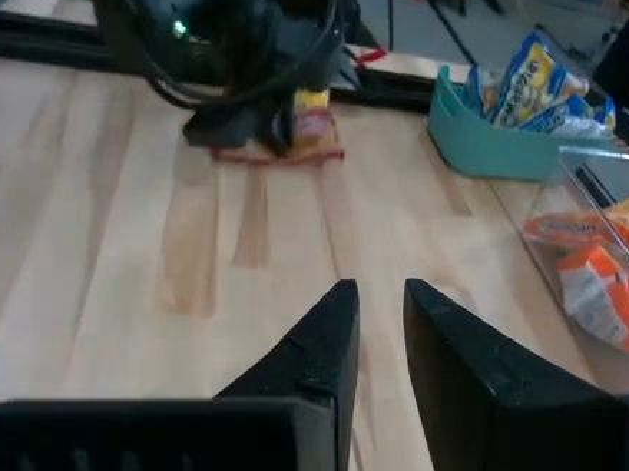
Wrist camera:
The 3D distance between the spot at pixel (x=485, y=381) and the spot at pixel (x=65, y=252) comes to 36 cm.
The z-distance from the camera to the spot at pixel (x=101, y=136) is 46 cm.
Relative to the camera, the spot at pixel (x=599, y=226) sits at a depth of 39 cm.
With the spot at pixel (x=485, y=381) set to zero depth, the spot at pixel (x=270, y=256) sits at 33 cm.
